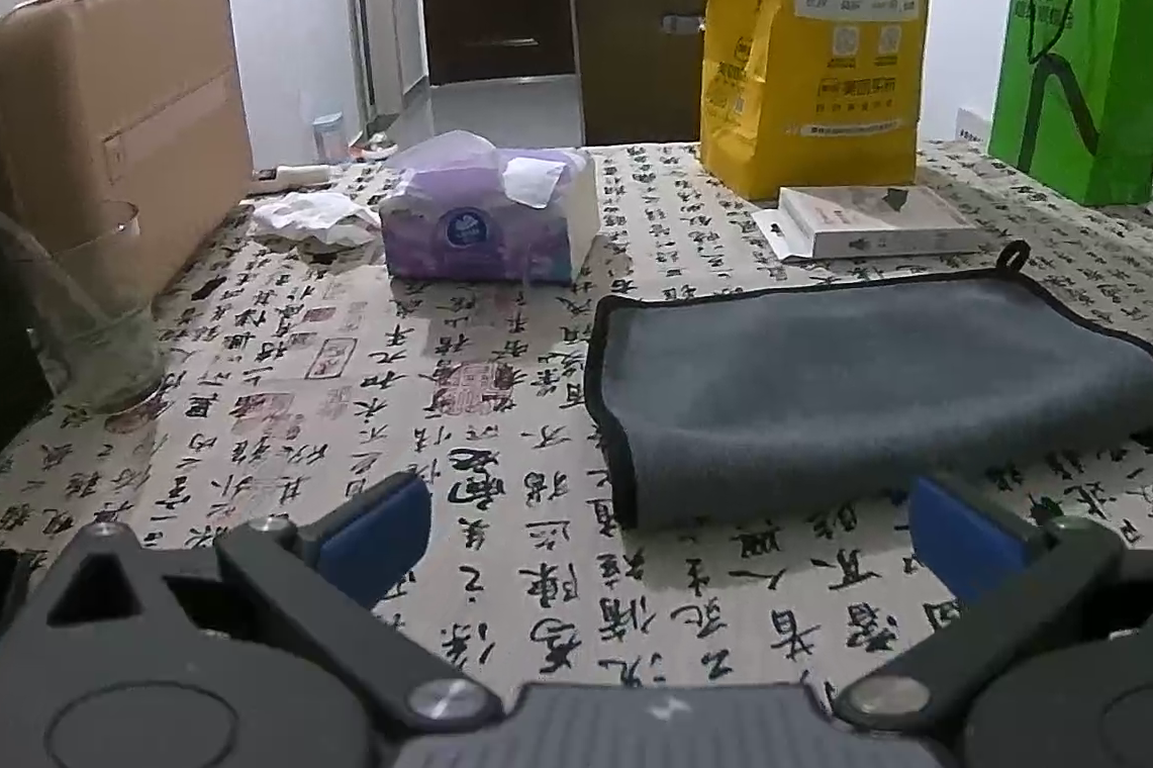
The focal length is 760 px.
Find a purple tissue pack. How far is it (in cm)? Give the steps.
Location: (465, 210)
Edges: (487, 279), (491, 144)
Size in the image = sqrt((491 - 487)^2 + (279 - 144)^2) = 135 px
Actual size: about 9.0 cm
Distance = focal length * actual size / size in the image = 760 * 9.0 / 135 = 50.7 cm
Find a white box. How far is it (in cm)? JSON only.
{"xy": [847, 219], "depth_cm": 54.1}
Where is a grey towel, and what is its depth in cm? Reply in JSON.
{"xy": [813, 397], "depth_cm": 35.7}
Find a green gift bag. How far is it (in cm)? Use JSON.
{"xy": [1077, 119], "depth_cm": 64.3}
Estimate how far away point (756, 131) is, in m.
0.615
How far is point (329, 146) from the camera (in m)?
2.779
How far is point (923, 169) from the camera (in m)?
0.724
